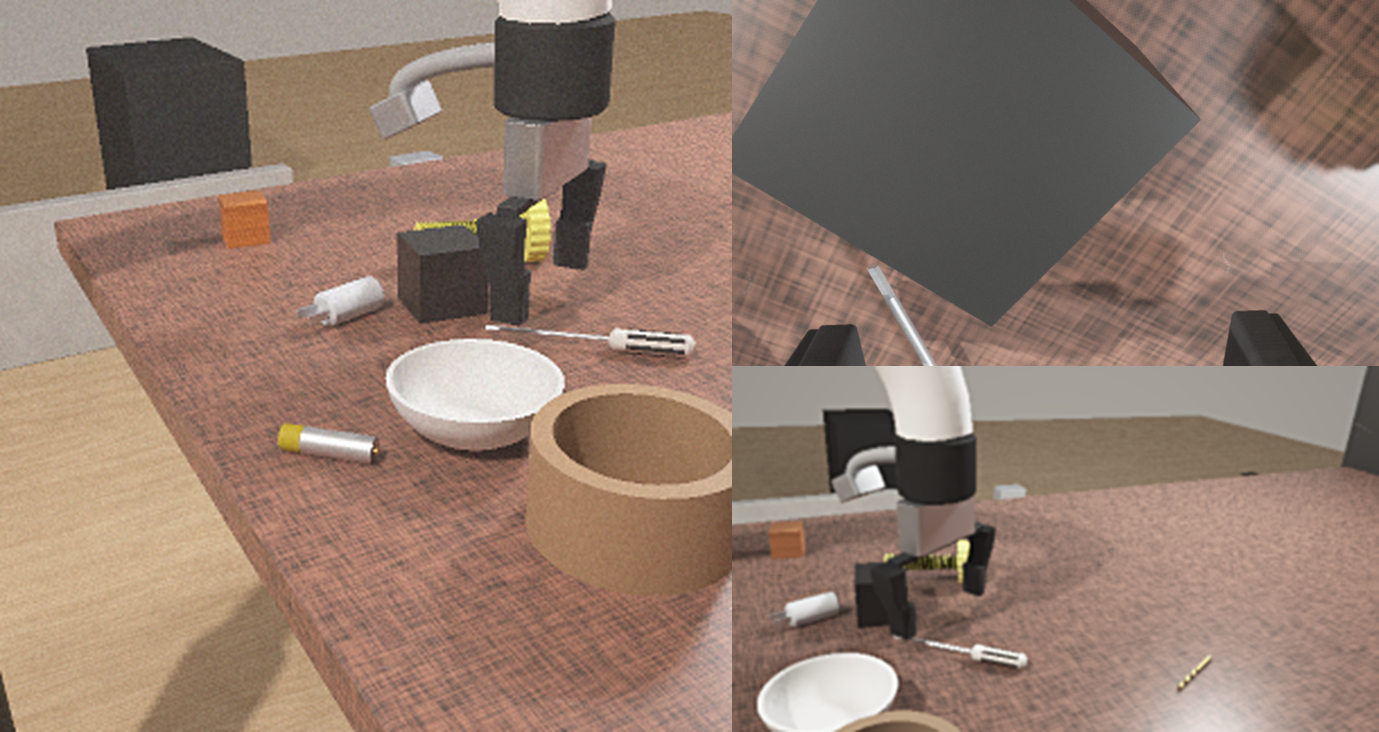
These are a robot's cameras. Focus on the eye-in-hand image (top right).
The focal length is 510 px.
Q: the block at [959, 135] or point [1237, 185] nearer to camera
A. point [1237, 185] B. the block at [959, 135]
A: B
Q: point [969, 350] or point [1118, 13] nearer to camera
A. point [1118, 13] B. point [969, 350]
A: A
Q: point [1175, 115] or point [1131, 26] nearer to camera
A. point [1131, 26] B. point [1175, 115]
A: B
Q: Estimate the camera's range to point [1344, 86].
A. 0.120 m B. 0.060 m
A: A
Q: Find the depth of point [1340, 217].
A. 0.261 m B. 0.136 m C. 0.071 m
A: B
